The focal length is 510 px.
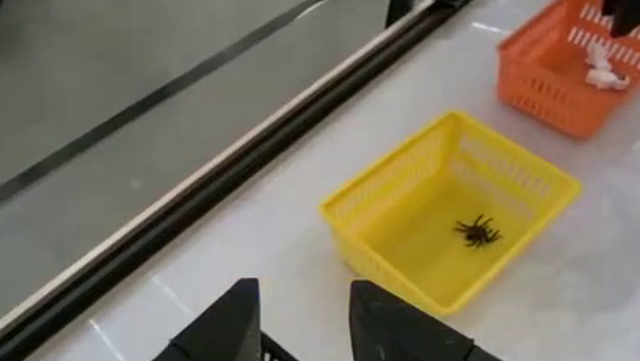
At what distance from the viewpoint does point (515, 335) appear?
0.354 m

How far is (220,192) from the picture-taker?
0.420 metres

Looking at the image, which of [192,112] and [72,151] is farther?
[192,112]

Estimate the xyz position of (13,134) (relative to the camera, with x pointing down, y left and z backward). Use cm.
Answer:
(-16.5, 107.5, -167.8)

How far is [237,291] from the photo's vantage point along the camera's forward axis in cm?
9.6

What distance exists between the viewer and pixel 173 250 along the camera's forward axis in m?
0.387

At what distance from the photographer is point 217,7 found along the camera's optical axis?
2.227 m

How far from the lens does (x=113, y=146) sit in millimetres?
1639

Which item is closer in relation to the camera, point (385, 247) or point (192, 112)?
point (385, 247)

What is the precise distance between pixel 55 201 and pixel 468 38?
52.48 inches

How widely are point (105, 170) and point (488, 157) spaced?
4.652ft

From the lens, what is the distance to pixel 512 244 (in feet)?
1.300

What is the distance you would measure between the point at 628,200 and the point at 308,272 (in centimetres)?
26.7

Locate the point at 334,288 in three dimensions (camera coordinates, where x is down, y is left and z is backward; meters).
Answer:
(0.079, -0.010, -0.371)

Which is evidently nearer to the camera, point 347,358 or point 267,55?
point 347,358

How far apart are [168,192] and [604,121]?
0.400m

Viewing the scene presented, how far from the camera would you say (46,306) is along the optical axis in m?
0.336

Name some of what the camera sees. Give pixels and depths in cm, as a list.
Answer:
- black spider [476, 229]: 40.4 cm
- yellow basket [383, 195]: 40.1 cm
